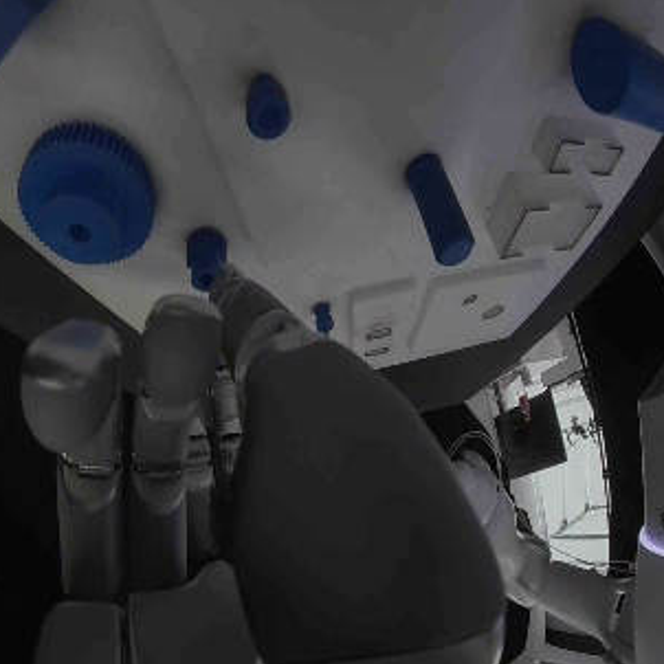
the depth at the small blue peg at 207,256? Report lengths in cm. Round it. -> Looks like 14 cm.
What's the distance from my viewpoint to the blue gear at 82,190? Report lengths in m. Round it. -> Looks like 0.08 m.
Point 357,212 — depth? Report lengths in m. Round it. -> It's roughly 0.14 m from the lens.
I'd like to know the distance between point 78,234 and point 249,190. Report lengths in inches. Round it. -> Best guess: 3 in.
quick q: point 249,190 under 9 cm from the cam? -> no
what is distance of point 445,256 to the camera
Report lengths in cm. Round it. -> Roughly 11 cm from the viewpoint.
